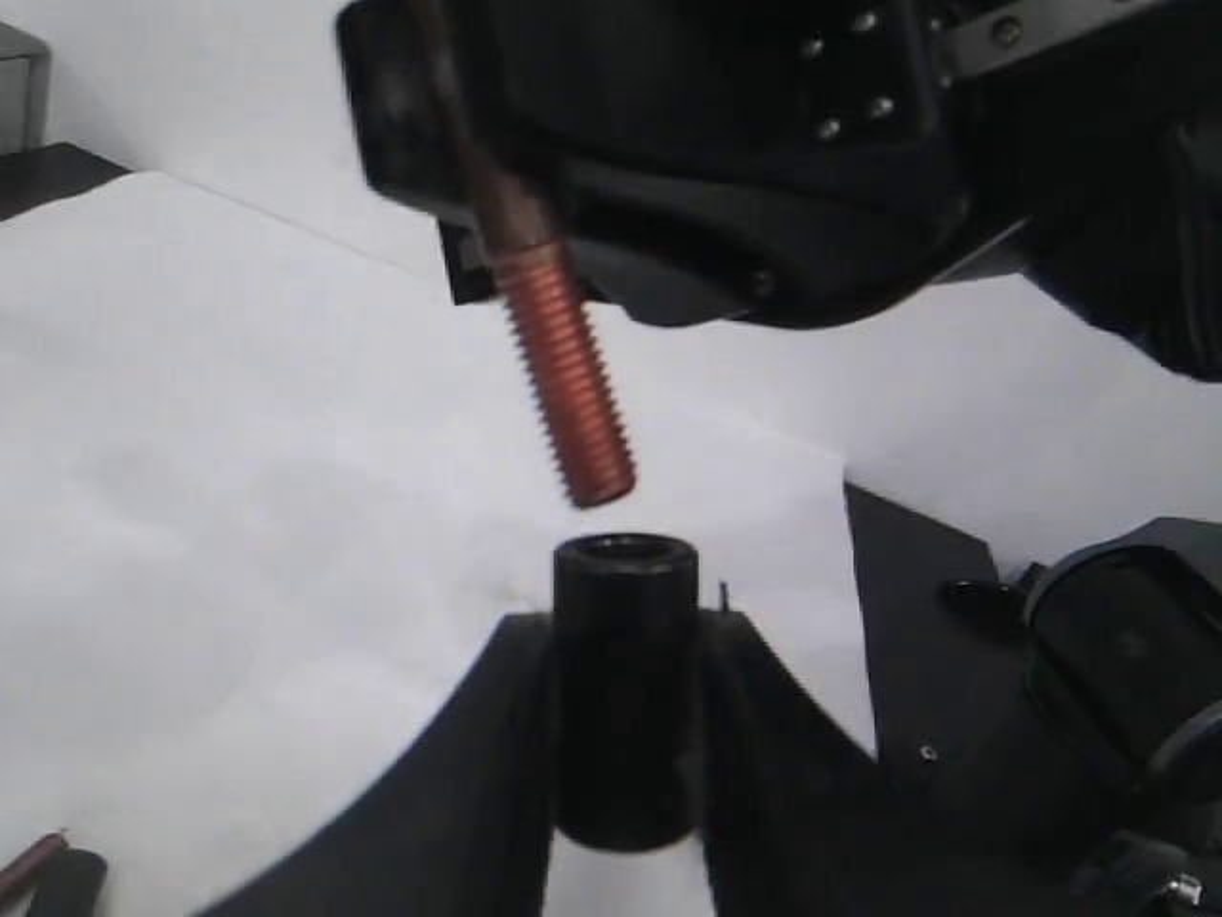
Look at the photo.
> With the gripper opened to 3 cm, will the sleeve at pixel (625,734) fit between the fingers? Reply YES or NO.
YES
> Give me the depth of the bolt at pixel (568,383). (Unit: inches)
Somewhere near 4.5 in.
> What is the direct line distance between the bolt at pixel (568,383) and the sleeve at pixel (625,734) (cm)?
4.1 cm
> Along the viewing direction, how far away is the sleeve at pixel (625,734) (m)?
Roughly 0.104 m.
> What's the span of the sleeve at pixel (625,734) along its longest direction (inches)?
Somewhere around 1.4 in.
